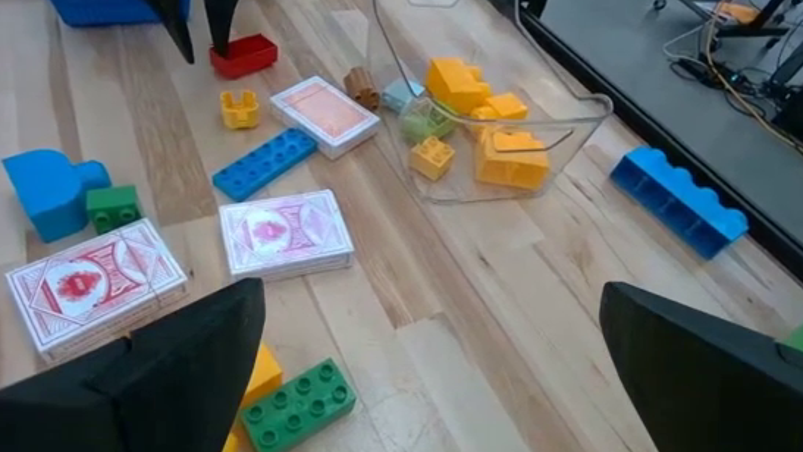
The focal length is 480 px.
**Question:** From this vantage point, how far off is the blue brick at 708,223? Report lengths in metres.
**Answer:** 0.451m.

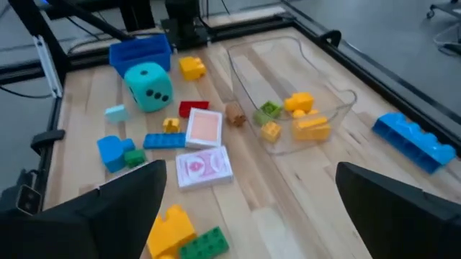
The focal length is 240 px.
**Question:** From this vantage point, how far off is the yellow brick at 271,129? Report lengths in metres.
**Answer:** 0.408m.

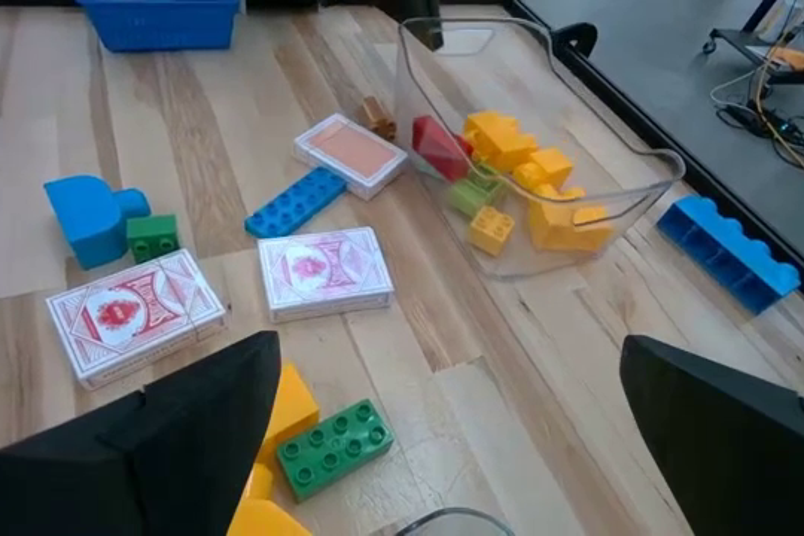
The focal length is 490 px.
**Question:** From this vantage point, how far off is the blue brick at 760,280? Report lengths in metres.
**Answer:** 0.441m.

